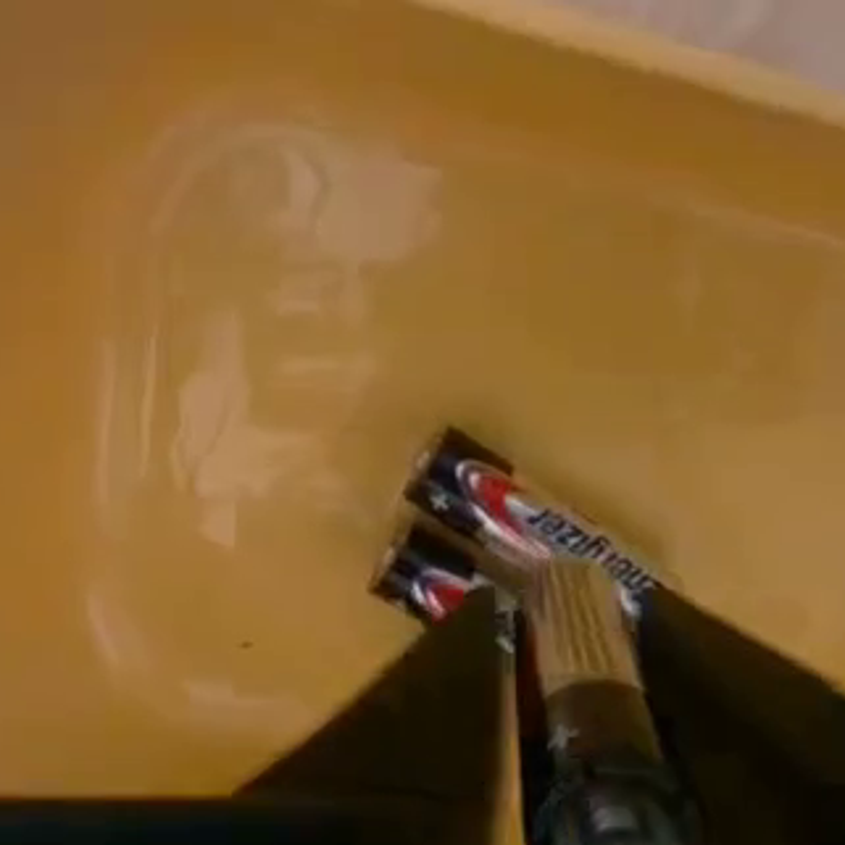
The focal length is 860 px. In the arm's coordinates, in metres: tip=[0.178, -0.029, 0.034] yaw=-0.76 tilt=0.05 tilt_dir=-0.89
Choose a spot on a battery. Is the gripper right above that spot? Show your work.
Battery: pixel (569, 691)
Spot straight below the gripper: (571, 633)
Gap right in the image: about -0.004 m
Gap up in the image: about 0.009 m (measured parallel to the ground, though from here the point appears below the landing spot)
Image right, in the arm's axes = (cos(yaw), sin(yaw)) = (cos(-0.76), sin(-0.76)) = (0.725, -0.689)
Image up, in the arm's axes = (-sin(yaw), cos(yaw)) = (0.689, 0.725)
Move = gap right * image right + gap up * image up = -0.004 * (0.725, -0.689) + 0.009 * (0.689, 0.725) = (0.003, 0.009) m
New position = tip + move = (0.178, -0.029) + (0.003, 0.009) = (0.181, -0.020) m
Length of the move = sqrt(0.003^2 + 0.009^2) = 0.009 m
Lined up (within 0.02 m)? 0.009 < 0.02, so yes
